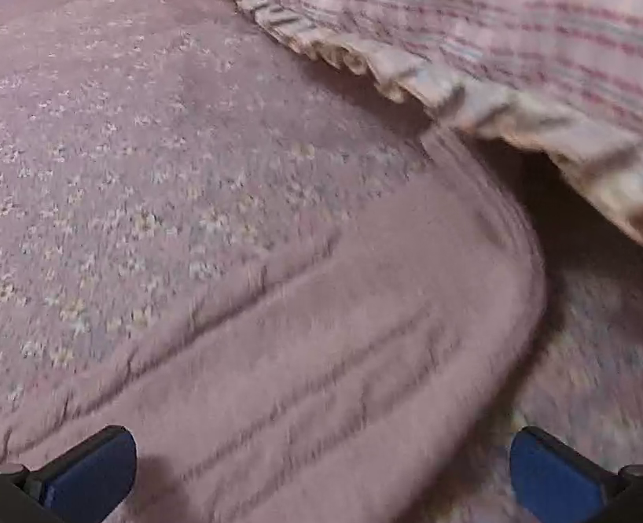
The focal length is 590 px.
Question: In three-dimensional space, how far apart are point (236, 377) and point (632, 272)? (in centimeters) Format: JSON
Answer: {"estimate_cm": 12}

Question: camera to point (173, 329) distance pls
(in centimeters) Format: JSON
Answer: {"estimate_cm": 16}

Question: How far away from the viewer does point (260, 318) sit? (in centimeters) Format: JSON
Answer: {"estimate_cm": 16}

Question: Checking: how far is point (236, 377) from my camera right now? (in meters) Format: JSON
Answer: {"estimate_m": 0.15}

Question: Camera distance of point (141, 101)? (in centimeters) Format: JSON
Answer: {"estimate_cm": 27}

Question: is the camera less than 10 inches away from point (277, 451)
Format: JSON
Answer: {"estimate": true}

